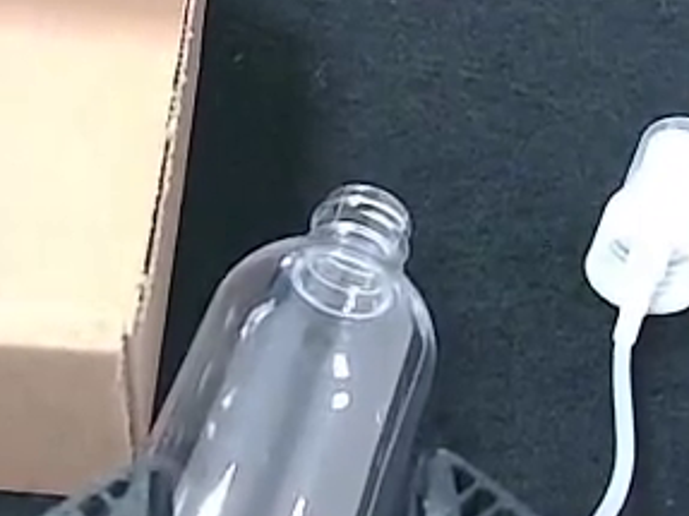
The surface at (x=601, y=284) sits 23.2 centimeters from the camera.
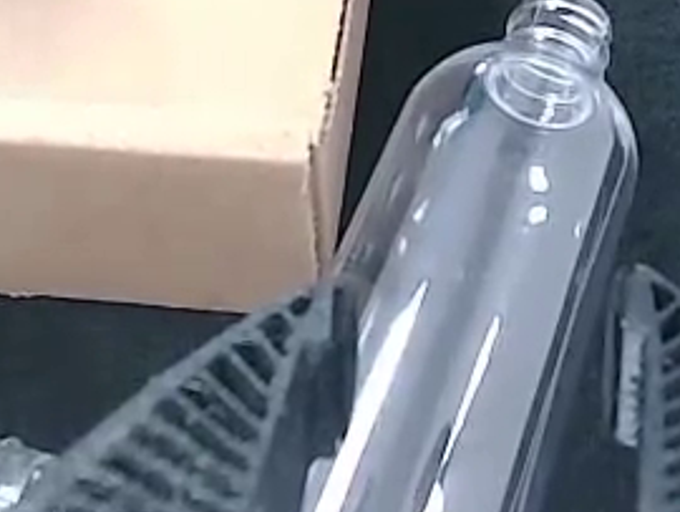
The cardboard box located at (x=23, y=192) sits 16.7 centimeters from the camera.
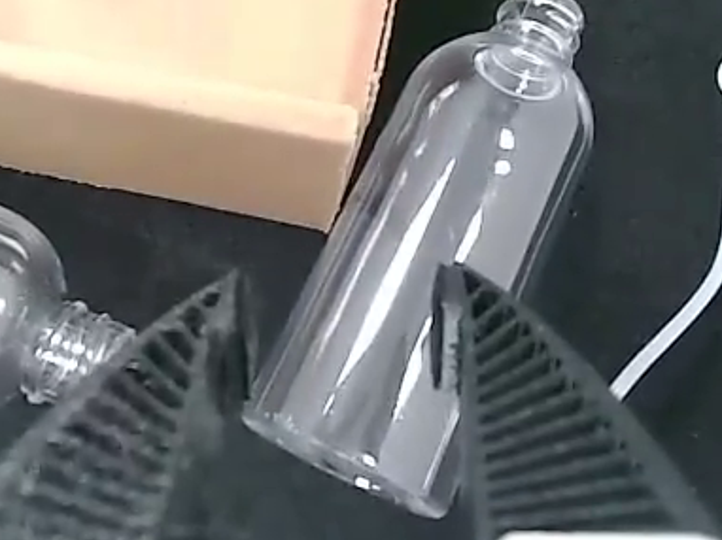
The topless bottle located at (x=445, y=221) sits 16.1 centimeters from the camera.
